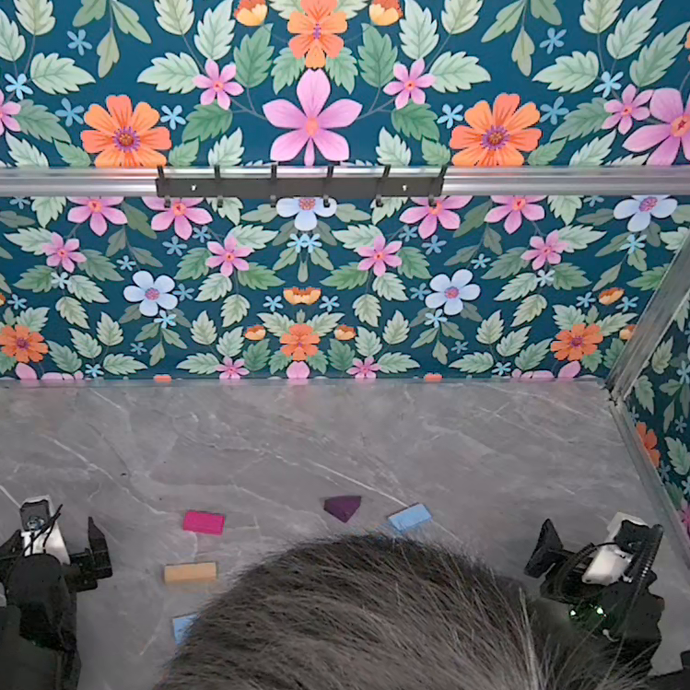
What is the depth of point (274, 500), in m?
1.074
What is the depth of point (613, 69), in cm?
84.9
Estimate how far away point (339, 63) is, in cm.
84.1
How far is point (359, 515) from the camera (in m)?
1.050
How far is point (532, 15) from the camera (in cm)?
79.9
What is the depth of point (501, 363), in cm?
124.2
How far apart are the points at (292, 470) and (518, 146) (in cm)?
57.3
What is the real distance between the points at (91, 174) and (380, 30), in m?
0.426
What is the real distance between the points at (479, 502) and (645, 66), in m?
0.625
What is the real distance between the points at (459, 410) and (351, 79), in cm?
57.3
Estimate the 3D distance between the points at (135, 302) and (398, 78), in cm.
52.4
